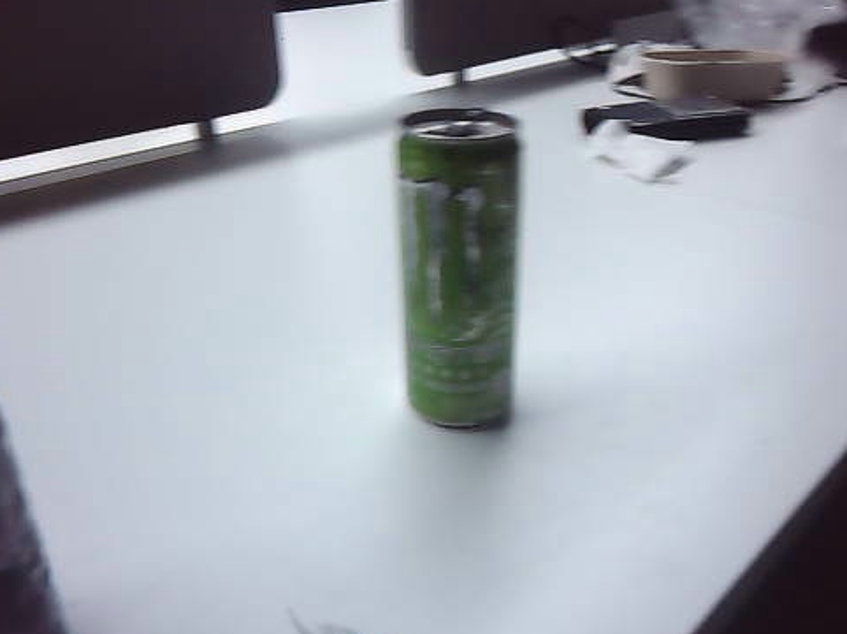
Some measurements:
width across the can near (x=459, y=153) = 5.1 centimeters
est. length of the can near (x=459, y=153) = 15.1 centimeters
